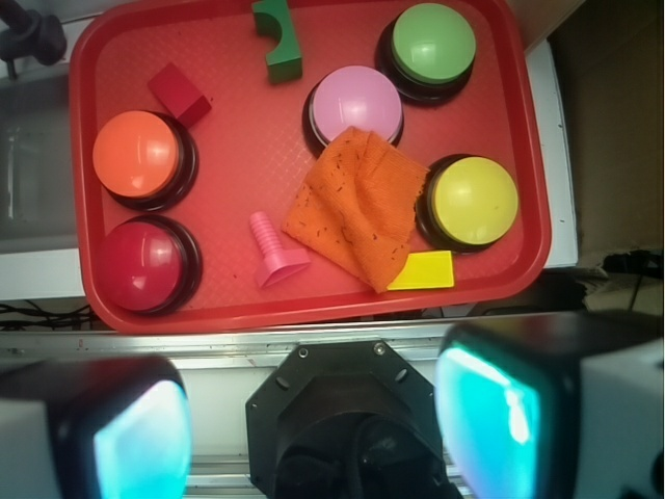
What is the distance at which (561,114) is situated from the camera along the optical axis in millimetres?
308

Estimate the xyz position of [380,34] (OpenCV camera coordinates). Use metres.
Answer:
(0.058, -0.197, 0.298)

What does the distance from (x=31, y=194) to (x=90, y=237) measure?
81 mm

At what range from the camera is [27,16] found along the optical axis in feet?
0.826

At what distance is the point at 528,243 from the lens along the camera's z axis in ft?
0.967

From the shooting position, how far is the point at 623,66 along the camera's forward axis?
24.4 cm

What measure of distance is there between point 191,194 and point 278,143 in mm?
87

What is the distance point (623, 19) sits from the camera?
23.3 cm

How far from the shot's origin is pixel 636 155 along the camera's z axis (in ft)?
0.810

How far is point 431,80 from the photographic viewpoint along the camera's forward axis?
0.883 feet

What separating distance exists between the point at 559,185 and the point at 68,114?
45.6cm

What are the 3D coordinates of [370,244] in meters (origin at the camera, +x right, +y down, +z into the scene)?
(0.039, -0.007, 0.248)

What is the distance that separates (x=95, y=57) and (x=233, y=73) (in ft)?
0.423

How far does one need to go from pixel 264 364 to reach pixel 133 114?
0.227 meters

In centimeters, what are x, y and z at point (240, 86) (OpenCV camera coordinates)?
(-6.6, -14.7, 29.6)

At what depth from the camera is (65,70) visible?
293 millimetres

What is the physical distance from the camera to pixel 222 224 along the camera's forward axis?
29.3cm

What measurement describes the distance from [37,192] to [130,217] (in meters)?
0.095
